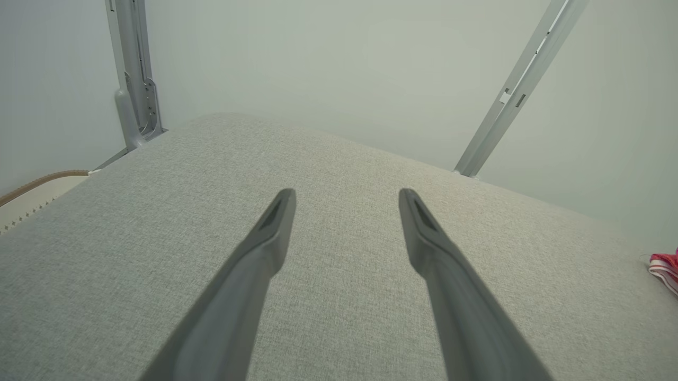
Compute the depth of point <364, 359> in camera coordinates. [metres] 0.189 metres.
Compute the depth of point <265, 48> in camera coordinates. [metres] 0.681 metres.
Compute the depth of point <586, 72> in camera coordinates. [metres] 0.601 metres.
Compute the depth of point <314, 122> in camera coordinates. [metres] 0.773 metres.
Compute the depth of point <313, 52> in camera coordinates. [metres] 0.669 metres.
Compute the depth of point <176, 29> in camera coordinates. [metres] 0.682 metres.
